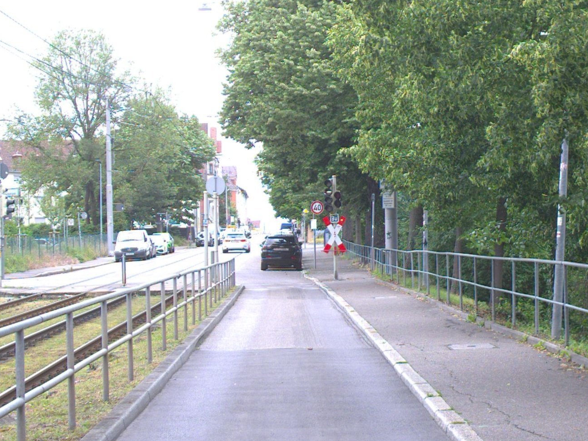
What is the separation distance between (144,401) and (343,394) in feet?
6.86

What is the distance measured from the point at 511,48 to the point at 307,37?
92.6 ft

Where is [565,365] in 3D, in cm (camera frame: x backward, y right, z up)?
(-1564, 275, -146)

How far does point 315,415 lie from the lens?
1259 centimetres

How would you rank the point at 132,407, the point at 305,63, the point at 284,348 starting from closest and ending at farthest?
the point at 132,407 < the point at 284,348 < the point at 305,63

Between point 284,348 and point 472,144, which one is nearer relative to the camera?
point 284,348

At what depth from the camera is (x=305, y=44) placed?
42.8m

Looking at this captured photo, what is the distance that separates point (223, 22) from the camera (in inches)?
2452

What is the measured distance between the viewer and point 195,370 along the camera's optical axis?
56.3 feet

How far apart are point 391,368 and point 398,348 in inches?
82.9

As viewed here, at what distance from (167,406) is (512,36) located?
4.50 metres

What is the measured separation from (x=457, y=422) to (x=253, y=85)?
47424 millimetres

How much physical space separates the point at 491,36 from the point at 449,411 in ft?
12.2

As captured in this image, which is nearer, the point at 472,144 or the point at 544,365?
the point at 544,365

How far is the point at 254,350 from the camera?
66.8ft

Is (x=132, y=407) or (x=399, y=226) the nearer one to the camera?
(x=132, y=407)

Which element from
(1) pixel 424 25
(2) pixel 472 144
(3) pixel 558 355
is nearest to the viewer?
(1) pixel 424 25

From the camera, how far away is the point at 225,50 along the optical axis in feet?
212

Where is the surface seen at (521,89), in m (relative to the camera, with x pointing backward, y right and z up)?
(-13.96, 2.05, 1.18)

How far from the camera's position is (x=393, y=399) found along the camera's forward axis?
13.8 metres

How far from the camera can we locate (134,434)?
1124 centimetres

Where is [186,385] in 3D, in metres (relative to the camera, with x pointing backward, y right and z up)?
(-15.43, -1.08, -1.64)

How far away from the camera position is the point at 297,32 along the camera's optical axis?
42.9 meters
